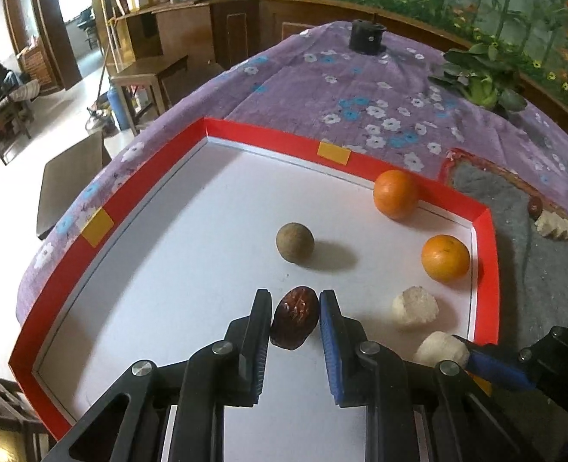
the dark red date at (295, 317) → the brown round fruit at (295, 242) length: 0.05 m.
direct distance the red-rimmed tray at (486, 256)–the purple flowered cloth at (362, 84): 0.29 m.
the spot at (358, 146) to the pale lumpy chunk at (414, 312) straight line: 0.17 m.
